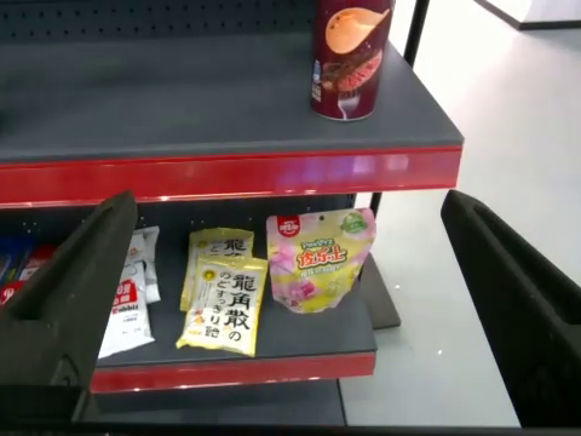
To grasp the yellow packet at (222, 319), the gripper must open about twelve centimetres.
In camera coordinates, the yellow packet at (222, 319) has a depth of seventy-one centimetres.
